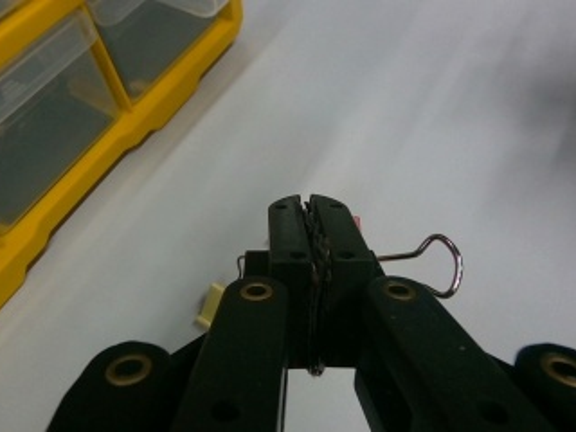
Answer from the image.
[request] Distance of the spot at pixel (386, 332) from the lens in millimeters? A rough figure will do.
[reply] About 67 millimetres.
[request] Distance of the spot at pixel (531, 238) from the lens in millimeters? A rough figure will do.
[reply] About 264 millimetres.
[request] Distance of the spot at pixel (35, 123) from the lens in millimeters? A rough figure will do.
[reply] About 213 millimetres.
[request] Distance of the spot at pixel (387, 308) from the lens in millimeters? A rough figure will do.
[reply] About 71 millimetres.
